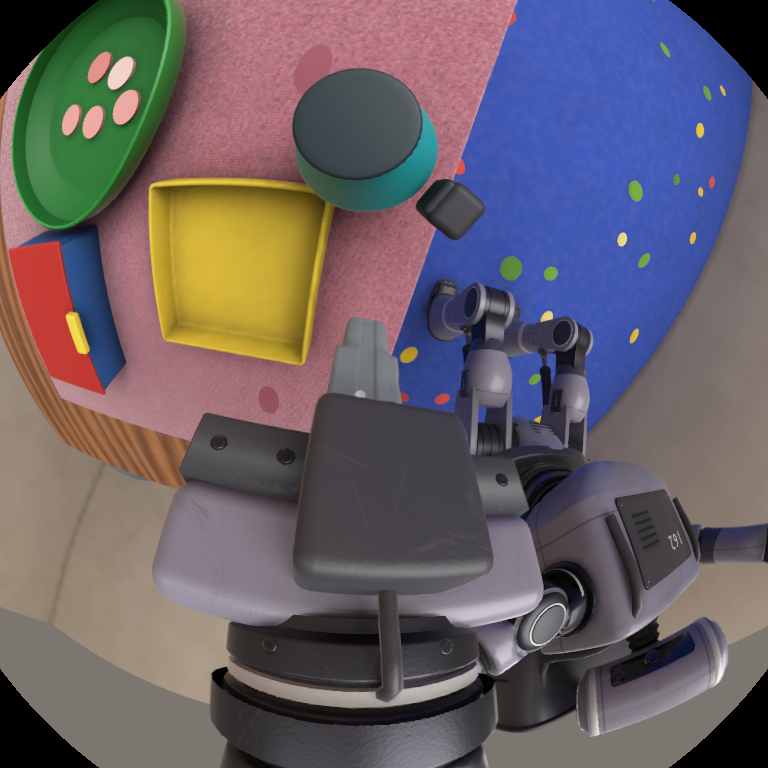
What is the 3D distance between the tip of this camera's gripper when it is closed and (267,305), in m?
0.148

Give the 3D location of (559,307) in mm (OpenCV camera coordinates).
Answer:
(787, -343, 1097)

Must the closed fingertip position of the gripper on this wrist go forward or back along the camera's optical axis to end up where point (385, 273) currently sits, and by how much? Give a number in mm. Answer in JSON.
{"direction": "forward", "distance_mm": 83}

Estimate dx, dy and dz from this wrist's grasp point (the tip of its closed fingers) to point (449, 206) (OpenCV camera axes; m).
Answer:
(0.042, -0.058, -0.043)

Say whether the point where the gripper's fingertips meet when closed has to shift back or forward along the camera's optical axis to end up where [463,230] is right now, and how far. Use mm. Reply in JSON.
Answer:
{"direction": "back", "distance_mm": 35}

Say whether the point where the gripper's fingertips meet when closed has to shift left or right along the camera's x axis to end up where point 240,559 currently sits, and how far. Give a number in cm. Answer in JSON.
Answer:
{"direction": "left", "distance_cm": 1.6}

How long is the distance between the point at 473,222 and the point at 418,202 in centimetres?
4.4

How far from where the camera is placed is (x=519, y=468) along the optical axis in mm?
557

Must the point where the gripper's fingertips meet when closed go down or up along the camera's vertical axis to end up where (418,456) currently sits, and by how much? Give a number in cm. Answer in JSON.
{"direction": "down", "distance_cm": 3.7}

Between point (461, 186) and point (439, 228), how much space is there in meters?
0.024

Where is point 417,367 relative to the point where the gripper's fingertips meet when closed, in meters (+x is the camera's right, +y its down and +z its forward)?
(0.165, -0.052, 1.158)

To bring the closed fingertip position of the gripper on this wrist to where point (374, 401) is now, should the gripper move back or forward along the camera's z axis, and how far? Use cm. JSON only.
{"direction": "back", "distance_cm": 9.9}

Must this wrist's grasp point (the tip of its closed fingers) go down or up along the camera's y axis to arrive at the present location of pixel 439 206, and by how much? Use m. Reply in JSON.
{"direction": "up", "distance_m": 0.058}

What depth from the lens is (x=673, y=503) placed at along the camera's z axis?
31.9 centimetres

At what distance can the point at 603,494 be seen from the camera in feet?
0.996

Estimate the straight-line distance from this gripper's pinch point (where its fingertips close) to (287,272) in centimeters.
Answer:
13.0

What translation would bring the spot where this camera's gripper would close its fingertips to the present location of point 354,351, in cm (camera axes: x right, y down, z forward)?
(-0.1, 1.0, -3.5)

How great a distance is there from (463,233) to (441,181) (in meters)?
0.029

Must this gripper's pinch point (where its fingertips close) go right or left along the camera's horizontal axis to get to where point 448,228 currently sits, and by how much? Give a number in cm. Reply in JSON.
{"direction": "right", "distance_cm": 4.2}

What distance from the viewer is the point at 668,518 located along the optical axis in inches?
11.11
